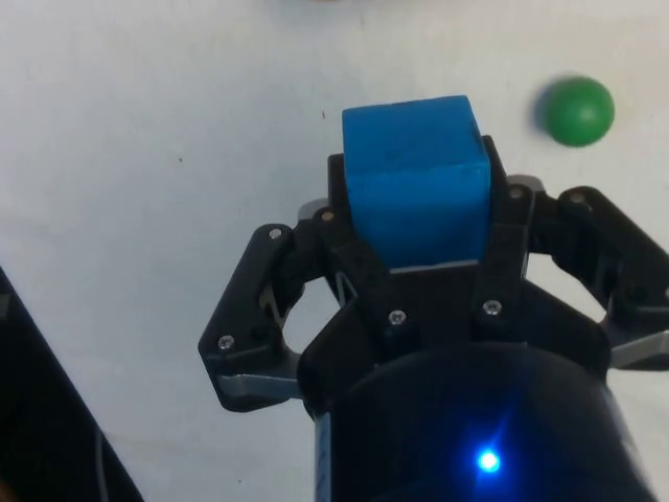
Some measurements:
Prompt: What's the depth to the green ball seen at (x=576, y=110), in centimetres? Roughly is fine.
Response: 40

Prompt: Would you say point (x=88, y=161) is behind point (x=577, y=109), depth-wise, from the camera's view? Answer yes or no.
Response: Yes

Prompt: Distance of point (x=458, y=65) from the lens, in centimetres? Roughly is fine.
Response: 42

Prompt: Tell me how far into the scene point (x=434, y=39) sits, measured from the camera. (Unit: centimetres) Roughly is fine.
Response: 41

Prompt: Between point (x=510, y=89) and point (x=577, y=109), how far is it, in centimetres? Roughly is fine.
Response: 5

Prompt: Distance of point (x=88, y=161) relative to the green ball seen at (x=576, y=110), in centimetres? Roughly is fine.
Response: 34

